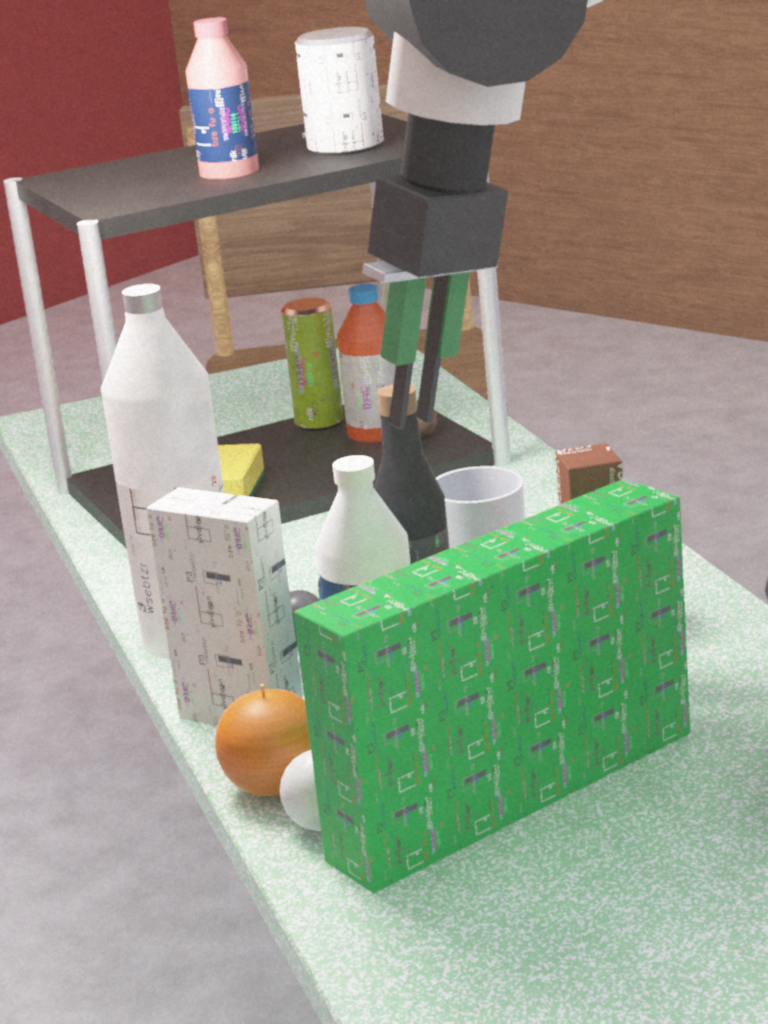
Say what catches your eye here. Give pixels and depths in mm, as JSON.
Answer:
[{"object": "box", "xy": [223, 599], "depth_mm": 1517}, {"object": "can", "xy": [312, 364], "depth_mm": 2095}]

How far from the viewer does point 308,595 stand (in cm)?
168.6

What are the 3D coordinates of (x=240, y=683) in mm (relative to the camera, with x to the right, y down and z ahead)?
(-111, 132, 1541)

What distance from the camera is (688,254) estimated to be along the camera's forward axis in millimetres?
4446

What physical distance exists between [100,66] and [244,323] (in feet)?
2.764

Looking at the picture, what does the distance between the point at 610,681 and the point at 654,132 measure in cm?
315.5

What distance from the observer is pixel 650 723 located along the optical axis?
4.778 ft

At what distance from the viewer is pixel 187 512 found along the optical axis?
59.17 inches

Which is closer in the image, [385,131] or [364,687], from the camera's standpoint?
[364,687]

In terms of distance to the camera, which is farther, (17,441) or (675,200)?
(675,200)

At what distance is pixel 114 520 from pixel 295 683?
452mm

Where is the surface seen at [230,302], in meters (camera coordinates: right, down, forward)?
(-0.391, -0.533, 5.091)

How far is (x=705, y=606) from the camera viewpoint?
66.30 inches

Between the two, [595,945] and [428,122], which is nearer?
[428,122]

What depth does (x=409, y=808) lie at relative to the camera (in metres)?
1.331

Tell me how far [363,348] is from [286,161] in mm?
223

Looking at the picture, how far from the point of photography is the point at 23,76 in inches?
197.30

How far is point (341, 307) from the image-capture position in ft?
16.247
